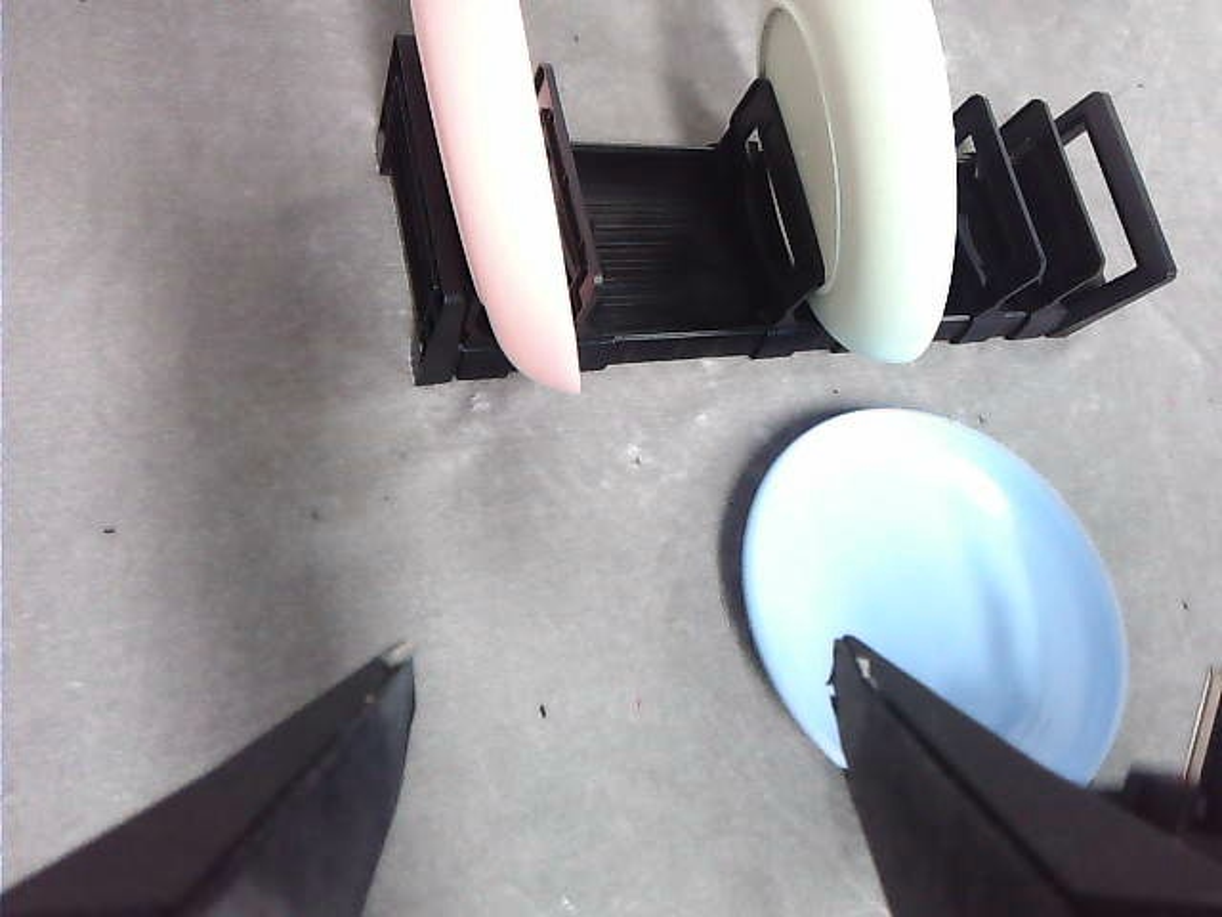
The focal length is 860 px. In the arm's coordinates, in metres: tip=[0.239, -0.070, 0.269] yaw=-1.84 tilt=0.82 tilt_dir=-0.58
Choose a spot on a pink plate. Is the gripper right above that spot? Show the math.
Pink plate: pixel (499, 170)
Going straight down, the gripper lands at: (430, 778)
Offset right in the image ≈ -0.014 m (as if seen from straight overhead; perspective puts the point's pixel right of the landing spot)
Offset up in the image ≈ 0.150 m
Image right, in the arm's axes = (cos(yaw), sin(yaw)) = (cos(-1.84), sin(-1.84)) = (-0.266, -0.964)
Image up, in the arm's axes = (-sin(yaw), cos(yaw)) = (0.964, -0.266)
Move = offset right * image right + offset up * image up = -0.014 * (-0.266, -0.964) + 0.150 * (0.964, -0.266) = (0.148, -0.026) m
Goal = tip + move = (0.239, -0.070) + (0.148, -0.026) = (0.387, -0.096) m
Distance to move = sqrt(0.148^2 + (-0.026)^2) = 0.150 m
Lined up (within 0.02 m)? 0.150 >= 0.02, so no
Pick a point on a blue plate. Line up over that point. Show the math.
Blue plate: pixel (930, 579)
Going straight down, the gripper lands at: (430, 778)
Offset right in the image ≈ 0.248 m
Offset up in the image ≈ 0.102 m
Image right, in the arm's axes = (cos(yaw), sin(yaw)) = (cos(-1.84), sin(-1.84)) = (-0.266, -0.964)
Image up, in the arm's axes = (-sin(yaw), cos(yaw)) = (0.964, -0.266)
Move = offset right * image right + offset up * image up = 0.248 * (-0.266, -0.964) + 0.102 * (0.964, -0.266) = (0.032, -0.266) m
Goal = tip + move = (0.239, -0.070) + (0.032, -0.266) = (0.271, -0.336) m
Distance to move = sqrt(0.032^2 + (-0.266)^2) = 0.268 m
Lined up before the move (within 0.02 m)? 0.268 >= 0.02, so no
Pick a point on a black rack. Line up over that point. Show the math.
Black rack: pixel (661, 249)
Going straight down, the gripper lands at: (430, 778)
Offset right in the image ≈ 0.091 m
Offset up in the image ≈ 0.255 m
Image right, in the arm's axes = (cos(yaw), sin(yaw)) = (cos(-1.84), sin(-1.84)) = (-0.266, -0.964)
Image up, in the arm's axes = (-sin(yaw), cos(yaw)) = (0.964, -0.266)
Move = offset right * image right + offset up * image up = 0.091 * (-0.266, -0.964) + 0.255 * (0.964, -0.266) = (0.222, -0.156) m
Goal = tip + move = (0.239, -0.070) + (0.222, -0.156) = (0.461, -0.226) m
Distance to move = sqrt(0.222^2 + (-0.156)^2) = 0.271 m
Lined up before the move (within 0.02 m)? 0.271 >= 0.02, so no
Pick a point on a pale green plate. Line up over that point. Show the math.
Pale green plate: pixel (881, 163)
Going straight down, the gripper lands at: (430, 778)
Offset right in the image ≈ 0.119 m
Offset up in the image ≈ 0.195 m
Image right, in the arm's axes = (cos(yaw), sin(yaw)) = (cos(-1.84), sin(-1.84)) = (-0.266, -0.964)
Image up, in the arm's axes = (-sin(yaw), cos(yaw)) = (0.964, -0.266)
Move = offset right * image right + offset up * image up = 0.119 * (-0.266, -0.964) + 0.195 * (0.964, -0.266) = (0.156, -0.167) m
Goal = tip + move = (0.239, -0.070) + (0.156, -0.167) = (0.395, -0.237) m
Distance to move = sqrt(0.156^2 + (-0.167)^2) = 0.229 m
Lined up before the move (within 0.02 m)? 0.229 >= 0.02, so no
